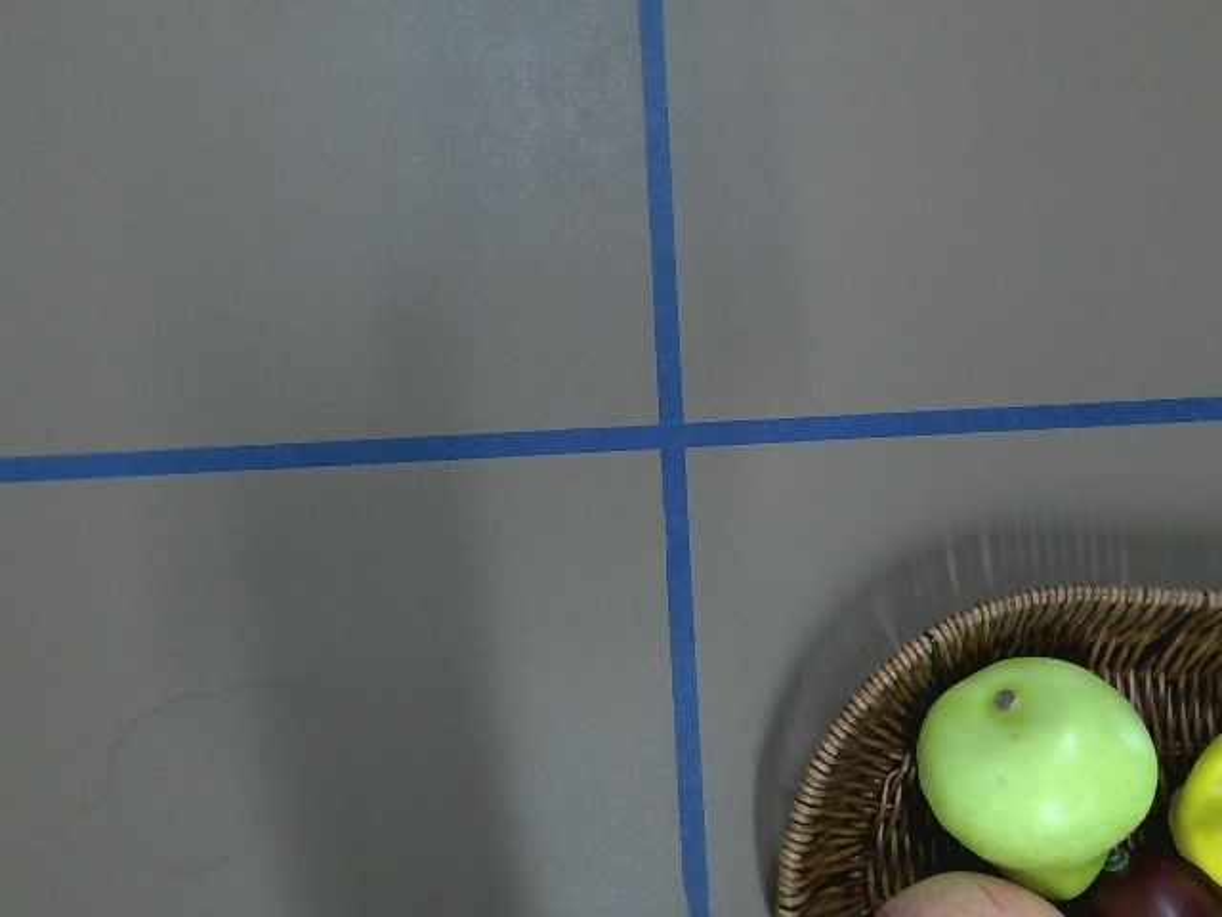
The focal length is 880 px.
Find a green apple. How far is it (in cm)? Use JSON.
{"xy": [1037, 763], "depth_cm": 29.2}
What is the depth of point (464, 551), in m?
0.357
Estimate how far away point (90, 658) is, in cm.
35.1
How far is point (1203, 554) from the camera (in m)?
0.366
